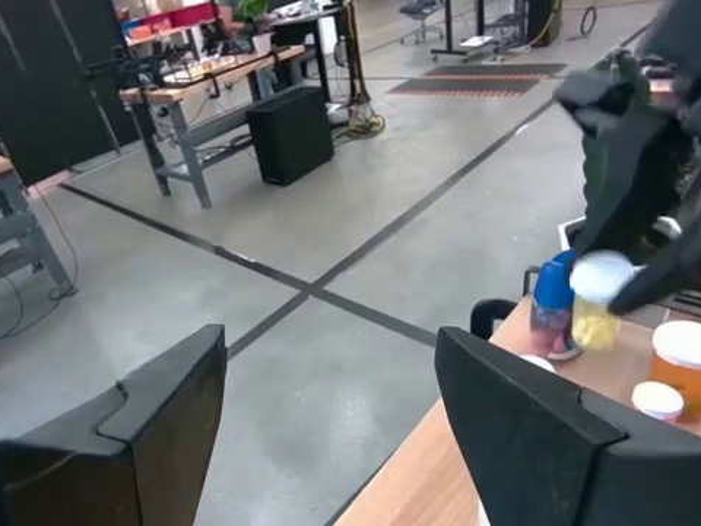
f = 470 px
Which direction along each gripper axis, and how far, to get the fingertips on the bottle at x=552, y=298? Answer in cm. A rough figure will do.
It's 20 centimetres right, 10 centimetres down and 26 centimetres forward.

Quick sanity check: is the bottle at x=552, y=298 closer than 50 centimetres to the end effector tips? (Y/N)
Y

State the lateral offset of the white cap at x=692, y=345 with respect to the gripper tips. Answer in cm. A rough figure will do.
Around 27 centimetres right.

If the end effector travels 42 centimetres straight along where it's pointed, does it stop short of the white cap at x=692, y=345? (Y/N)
N

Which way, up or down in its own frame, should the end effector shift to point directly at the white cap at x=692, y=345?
You'd move down.

